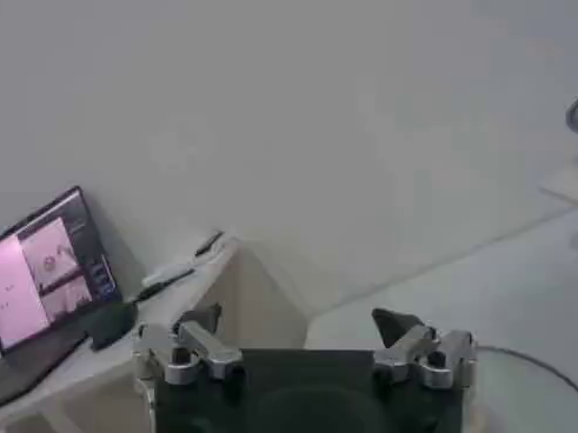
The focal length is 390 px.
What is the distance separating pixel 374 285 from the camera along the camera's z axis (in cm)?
72.9

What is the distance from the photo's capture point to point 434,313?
0.577 metres

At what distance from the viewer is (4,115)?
2.587 feet

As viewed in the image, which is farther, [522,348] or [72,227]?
[72,227]

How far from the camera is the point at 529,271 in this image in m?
0.546

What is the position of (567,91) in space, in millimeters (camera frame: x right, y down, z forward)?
(404, -182, 570)

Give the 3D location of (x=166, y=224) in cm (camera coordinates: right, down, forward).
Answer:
(-25.0, 1.6, 78.3)

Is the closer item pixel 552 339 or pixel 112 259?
pixel 552 339

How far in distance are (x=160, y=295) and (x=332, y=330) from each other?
0.999 feet

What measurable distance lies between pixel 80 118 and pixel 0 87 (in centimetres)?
19.1

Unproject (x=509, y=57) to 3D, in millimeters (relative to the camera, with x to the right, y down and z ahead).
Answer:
(320, -232, 570)

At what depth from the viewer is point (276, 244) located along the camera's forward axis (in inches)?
29.36

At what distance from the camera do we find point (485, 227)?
2.148 ft

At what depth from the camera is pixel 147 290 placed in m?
0.688

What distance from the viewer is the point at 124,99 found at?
0.722 meters

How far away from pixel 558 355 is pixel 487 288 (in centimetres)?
16.0

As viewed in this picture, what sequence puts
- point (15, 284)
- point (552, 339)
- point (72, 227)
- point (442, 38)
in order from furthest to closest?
1. point (15, 284)
2. point (72, 227)
3. point (442, 38)
4. point (552, 339)

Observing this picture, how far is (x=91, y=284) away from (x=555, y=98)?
0.882 metres

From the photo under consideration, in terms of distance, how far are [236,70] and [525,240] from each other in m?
0.545

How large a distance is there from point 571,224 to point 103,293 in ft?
2.739

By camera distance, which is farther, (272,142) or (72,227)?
(72,227)

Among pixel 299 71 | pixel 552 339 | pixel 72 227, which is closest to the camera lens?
pixel 552 339

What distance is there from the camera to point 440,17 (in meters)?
0.572
